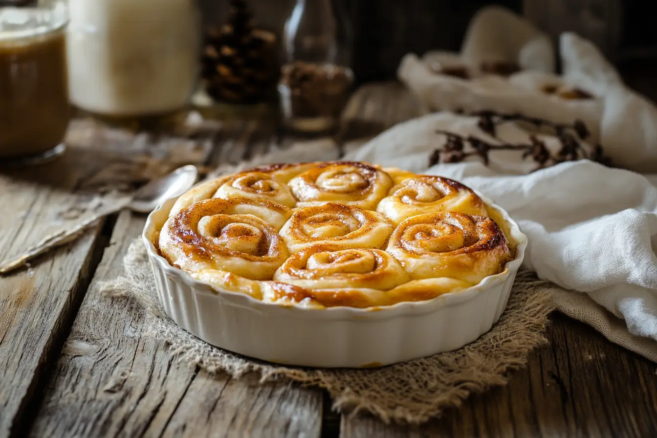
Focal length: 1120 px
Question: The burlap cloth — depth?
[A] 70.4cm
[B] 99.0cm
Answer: [A]

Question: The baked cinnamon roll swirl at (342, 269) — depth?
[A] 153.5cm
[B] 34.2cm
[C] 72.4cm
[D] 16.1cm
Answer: [C]

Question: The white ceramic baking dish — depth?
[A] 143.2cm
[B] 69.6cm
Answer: [B]

